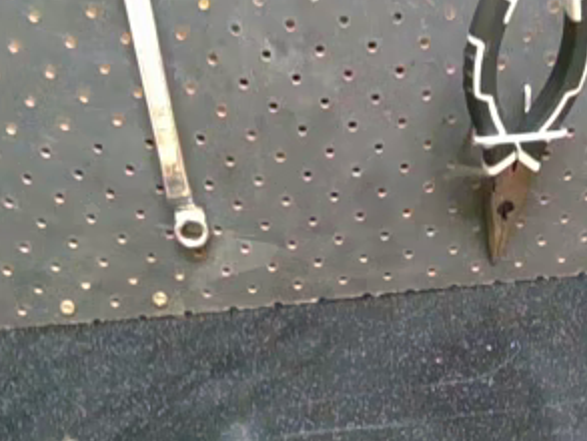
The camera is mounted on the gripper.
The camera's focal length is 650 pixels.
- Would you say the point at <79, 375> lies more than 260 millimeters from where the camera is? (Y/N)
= Y.
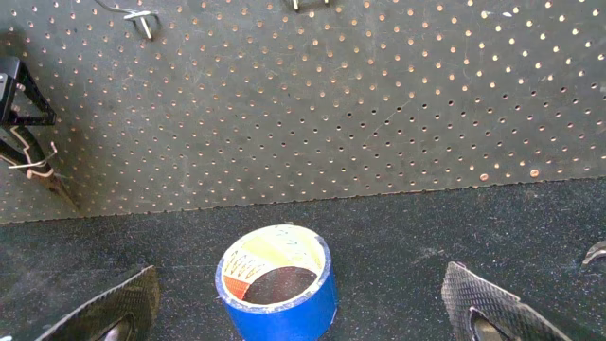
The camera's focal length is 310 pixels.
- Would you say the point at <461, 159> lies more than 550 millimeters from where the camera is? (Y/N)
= N.
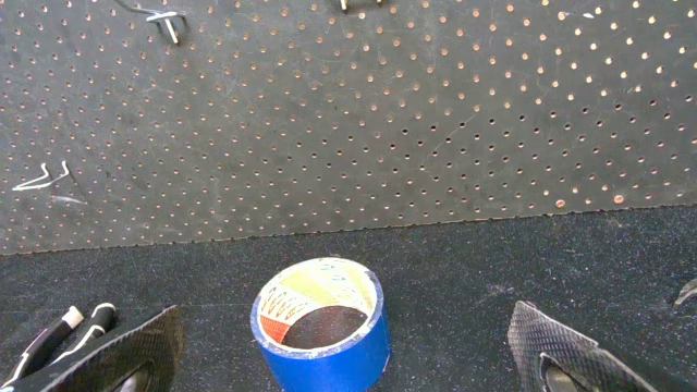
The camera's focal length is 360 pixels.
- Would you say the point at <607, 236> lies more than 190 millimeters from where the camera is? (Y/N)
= Y.
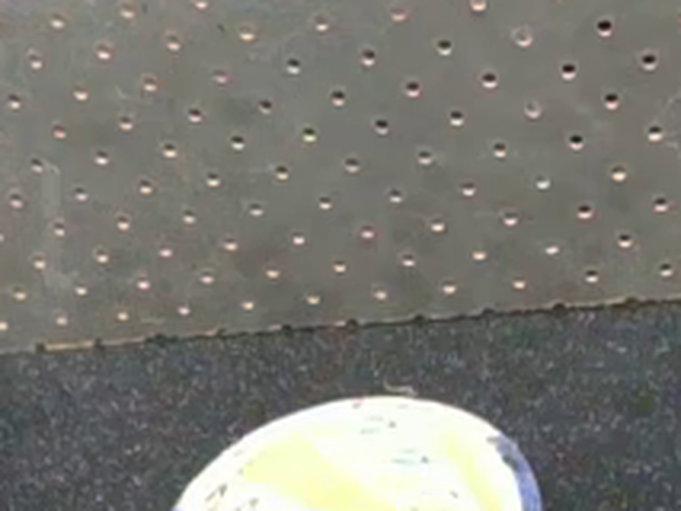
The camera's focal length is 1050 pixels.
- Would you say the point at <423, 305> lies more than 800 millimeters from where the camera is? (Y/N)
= N.
